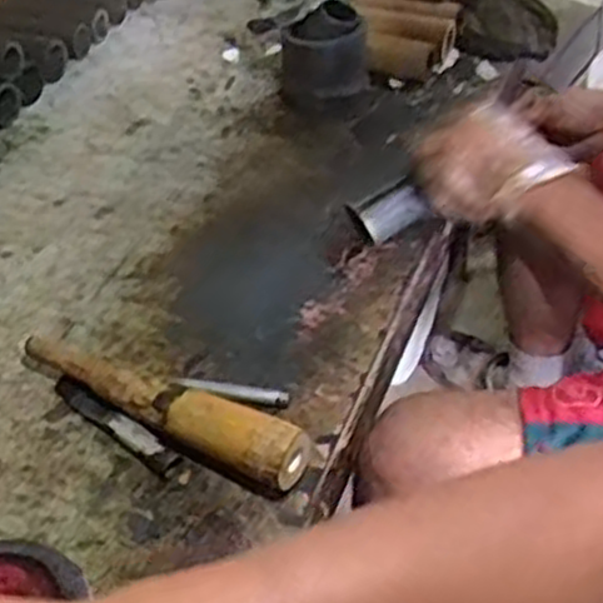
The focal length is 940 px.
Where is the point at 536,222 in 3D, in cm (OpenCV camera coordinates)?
(20.0, -6.8, 81.9)

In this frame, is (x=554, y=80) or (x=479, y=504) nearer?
(x=479, y=504)

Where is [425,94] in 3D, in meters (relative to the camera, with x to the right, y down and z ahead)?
(0.160, -0.268, 1.231)

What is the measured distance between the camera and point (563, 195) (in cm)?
80.5

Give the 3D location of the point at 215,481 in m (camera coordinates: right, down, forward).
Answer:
(-0.069, 0.143, 0.746)

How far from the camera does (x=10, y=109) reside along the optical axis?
3.948ft

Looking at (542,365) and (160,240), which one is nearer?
(160,240)

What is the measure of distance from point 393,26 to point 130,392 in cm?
70.0

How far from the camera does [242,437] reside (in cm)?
72.2

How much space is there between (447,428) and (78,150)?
1.961 ft

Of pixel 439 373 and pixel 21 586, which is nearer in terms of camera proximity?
pixel 21 586

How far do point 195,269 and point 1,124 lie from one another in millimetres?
407

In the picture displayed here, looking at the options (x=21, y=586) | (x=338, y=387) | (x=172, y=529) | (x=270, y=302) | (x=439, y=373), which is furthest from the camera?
(x=439, y=373)

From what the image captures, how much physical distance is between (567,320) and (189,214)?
0.57 meters

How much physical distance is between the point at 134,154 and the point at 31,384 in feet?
1.32

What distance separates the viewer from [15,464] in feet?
2.51

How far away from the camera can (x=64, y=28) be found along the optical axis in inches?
49.60

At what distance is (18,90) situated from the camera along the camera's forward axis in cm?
120.1

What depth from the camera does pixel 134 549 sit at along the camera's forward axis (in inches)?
27.47

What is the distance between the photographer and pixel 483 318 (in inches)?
71.99

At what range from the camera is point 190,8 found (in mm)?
1466

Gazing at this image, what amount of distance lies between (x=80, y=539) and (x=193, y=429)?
0.12m

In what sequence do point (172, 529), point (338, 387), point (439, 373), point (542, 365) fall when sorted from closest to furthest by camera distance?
point (172, 529) → point (338, 387) → point (542, 365) → point (439, 373)
